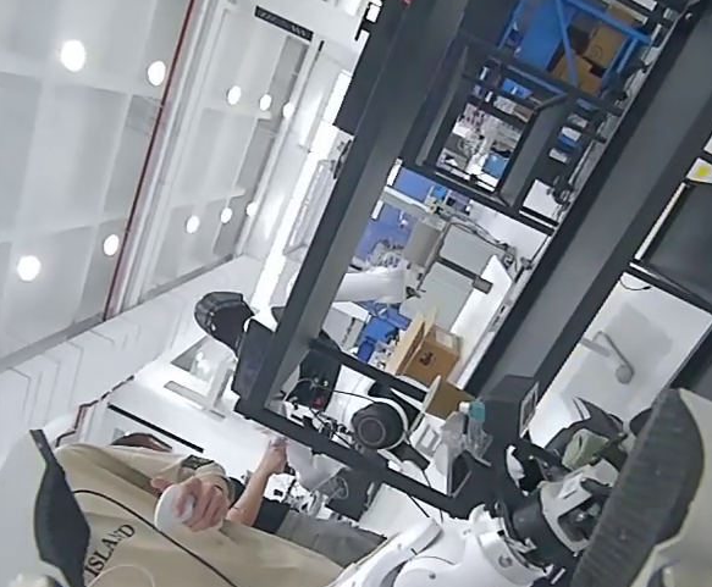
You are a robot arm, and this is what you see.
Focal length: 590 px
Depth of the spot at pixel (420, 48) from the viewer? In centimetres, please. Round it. 73 centimetres
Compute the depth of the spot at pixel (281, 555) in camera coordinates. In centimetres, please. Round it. 88 centimetres
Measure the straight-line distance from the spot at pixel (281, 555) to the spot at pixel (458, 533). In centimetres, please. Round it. 49 centimetres
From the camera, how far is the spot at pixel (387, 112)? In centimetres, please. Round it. 73 centimetres
